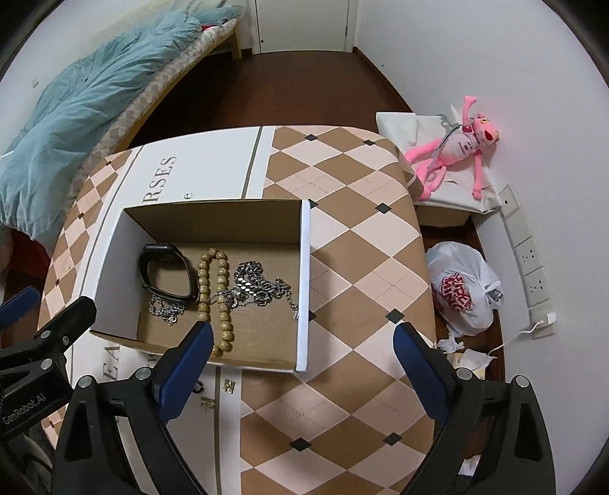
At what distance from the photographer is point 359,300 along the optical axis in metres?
0.211

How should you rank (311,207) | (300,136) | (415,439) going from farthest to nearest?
1. (300,136)
2. (311,207)
3. (415,439)

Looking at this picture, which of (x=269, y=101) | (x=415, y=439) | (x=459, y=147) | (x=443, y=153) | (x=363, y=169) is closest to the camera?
(x=415, y=439)

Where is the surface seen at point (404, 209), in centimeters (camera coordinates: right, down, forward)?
(11.8, -5.8, 25.2)

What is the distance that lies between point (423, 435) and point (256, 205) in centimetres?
25.9

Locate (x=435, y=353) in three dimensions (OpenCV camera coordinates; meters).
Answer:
(0.054, 0.038, 0.079)

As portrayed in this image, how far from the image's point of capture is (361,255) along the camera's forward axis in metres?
0.230

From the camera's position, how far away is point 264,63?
142.2 cm

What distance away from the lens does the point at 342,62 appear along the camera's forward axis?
143.4 centimetres

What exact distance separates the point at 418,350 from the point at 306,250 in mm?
93

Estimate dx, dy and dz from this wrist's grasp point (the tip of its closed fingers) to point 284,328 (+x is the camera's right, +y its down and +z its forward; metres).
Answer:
(-0.017, 0.025, 0.072)

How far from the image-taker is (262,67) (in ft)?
4.505

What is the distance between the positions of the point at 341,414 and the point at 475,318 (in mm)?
538

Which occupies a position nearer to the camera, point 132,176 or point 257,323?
point 257,323

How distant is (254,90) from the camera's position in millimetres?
1185

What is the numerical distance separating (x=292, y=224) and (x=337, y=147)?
165mm

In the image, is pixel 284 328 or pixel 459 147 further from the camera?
pixel 459 147

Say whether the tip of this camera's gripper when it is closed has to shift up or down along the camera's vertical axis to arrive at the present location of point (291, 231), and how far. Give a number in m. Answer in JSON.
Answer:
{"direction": "up", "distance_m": 0.061}

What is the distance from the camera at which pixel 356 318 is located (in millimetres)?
205

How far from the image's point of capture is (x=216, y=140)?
1.007ft

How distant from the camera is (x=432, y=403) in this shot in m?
0.065

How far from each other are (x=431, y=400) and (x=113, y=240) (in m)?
0.250

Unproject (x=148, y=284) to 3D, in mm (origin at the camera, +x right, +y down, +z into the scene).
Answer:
(-152, 25, 195)

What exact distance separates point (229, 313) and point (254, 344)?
0.119ft

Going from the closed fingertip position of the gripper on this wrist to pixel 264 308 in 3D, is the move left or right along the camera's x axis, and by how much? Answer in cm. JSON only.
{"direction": "left", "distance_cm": 3.5}

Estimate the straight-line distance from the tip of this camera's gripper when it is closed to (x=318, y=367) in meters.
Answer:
0.083

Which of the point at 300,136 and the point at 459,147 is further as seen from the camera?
the point at 459,147
